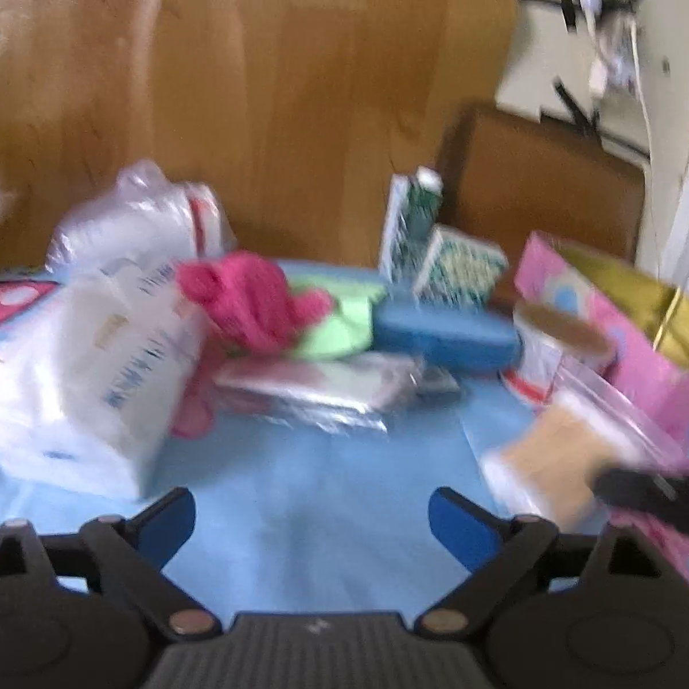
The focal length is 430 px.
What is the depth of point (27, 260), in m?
0.46
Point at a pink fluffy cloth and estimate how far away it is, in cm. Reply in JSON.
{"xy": [242, 291], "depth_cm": 23.3}
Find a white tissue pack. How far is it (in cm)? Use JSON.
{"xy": [79, 394], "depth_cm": 15.4}
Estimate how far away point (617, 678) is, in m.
0.04
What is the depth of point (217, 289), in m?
0.24
